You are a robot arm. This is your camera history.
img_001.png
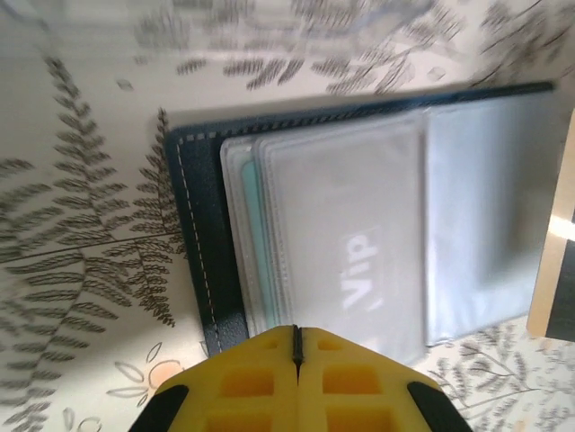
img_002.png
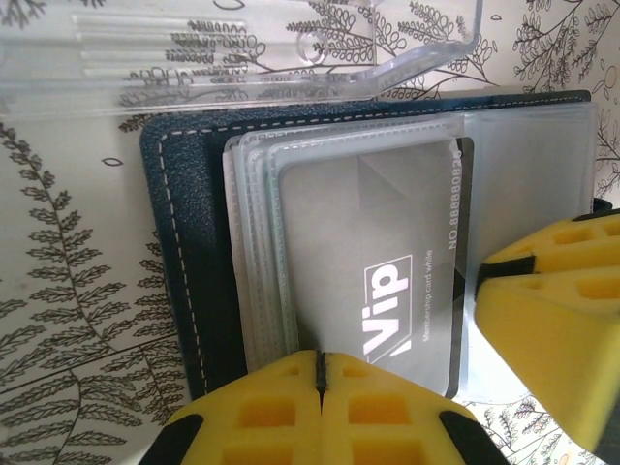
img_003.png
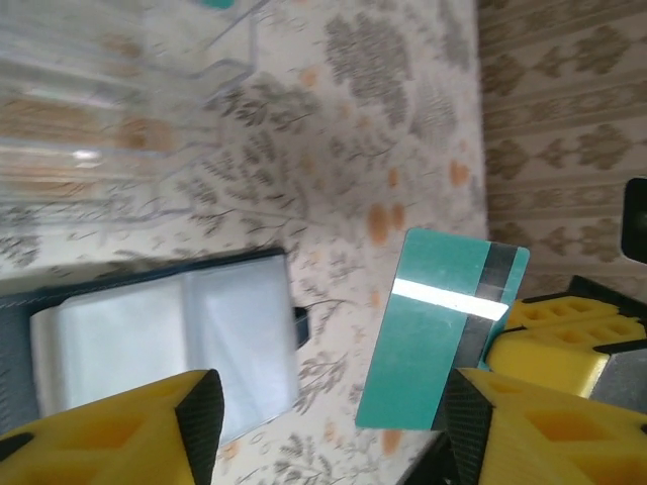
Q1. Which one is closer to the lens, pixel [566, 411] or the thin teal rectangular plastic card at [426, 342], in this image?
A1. pixel [566, 411]

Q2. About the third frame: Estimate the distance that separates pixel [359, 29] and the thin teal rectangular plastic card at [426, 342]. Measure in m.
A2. 0.292

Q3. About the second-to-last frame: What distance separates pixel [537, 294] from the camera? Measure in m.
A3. 0.091

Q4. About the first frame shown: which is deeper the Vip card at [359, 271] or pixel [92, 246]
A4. Vip card at [359, 271]

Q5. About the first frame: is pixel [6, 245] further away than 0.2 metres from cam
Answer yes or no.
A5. no

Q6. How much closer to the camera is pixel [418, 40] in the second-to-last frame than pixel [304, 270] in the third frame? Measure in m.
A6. 0.176

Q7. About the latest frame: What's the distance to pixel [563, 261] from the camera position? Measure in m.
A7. 0.631

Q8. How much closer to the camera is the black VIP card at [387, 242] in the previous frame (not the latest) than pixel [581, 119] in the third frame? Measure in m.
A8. 0.503

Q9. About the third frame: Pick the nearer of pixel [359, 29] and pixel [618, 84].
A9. pixel [359, 29]

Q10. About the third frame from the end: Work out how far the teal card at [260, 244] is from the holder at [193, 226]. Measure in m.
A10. 0.019

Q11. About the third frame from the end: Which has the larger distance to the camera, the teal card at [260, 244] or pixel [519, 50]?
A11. pixel [519, 50]

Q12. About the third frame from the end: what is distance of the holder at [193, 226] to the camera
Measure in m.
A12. 0.098

